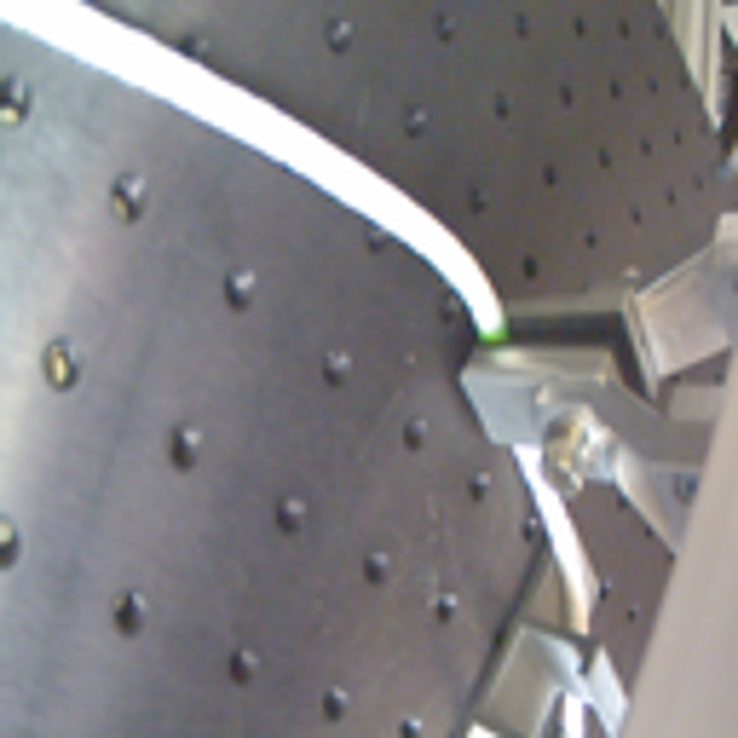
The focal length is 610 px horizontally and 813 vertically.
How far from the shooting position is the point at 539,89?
0.580ft

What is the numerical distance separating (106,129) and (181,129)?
1.5 cm

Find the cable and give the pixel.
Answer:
(302, 152)

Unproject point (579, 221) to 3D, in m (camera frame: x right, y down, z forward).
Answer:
(0.071, -0.036, 0.188)

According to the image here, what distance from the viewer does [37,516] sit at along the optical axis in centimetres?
9.2

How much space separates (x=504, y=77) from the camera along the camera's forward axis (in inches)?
6.55

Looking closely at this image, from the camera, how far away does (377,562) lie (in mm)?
137

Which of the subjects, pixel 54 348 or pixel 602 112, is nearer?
pixel 54 348

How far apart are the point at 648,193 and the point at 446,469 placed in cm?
13.7

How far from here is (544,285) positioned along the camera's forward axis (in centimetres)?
17.6

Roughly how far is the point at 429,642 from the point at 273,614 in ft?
0.151

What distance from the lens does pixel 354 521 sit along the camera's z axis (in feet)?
0.433

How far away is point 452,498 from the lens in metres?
0.151

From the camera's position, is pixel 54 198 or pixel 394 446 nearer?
pixel 54 198

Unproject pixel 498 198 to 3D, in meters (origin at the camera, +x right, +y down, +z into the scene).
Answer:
(0.038, -0.035, 0.163)

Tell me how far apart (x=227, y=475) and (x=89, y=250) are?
4.1 cm

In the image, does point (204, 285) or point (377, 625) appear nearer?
point (204, 285)

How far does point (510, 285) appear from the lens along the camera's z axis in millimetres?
166
